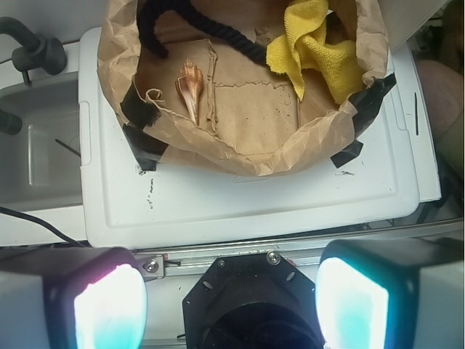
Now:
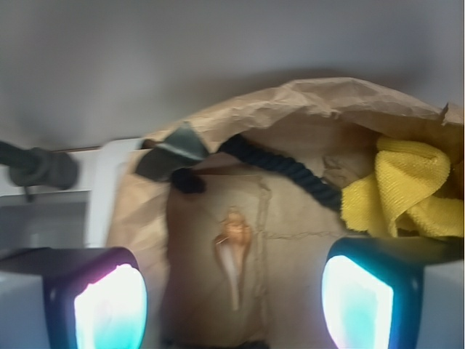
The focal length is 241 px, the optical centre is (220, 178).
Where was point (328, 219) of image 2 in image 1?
[260, 72]
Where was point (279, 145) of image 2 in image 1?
[223, 16]
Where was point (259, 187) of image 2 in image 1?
[210, 52]
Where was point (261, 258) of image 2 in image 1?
[212, 99]
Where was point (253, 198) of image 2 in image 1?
[205, 59]
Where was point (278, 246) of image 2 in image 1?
[224, 92]
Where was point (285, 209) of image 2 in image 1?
[229, 66]
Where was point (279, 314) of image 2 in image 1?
[225, 138]
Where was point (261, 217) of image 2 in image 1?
[212, 72]
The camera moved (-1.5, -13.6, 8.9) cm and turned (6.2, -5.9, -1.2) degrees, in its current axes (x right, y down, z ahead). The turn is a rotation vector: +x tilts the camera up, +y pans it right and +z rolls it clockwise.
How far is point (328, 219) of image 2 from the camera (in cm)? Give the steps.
Same point in image 1: (260, 72)
Lens distortion: small
With the camera's turn undone = (260, 72) rotated by (-6.2, 5.9, 1.2) degrees = (286, 101)
Disparity in y = 101 - 219 = -118 px
Pixels from centre = 101 - 178 = -77 px
Depth = (focal length * move down - pixels from centre * move ahead) / disparity = (241 * (-13.6) - (-77) * 8.9) / (-118) = (-3277.6 - (-685.3)) / (-118) = -2592.3 / (-118) = 22.0 cm
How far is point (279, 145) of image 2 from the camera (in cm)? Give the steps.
Same point in image 1: (223, 16)
Lens distortion: too large to triangulate
Depth ≈ 21.2 cm
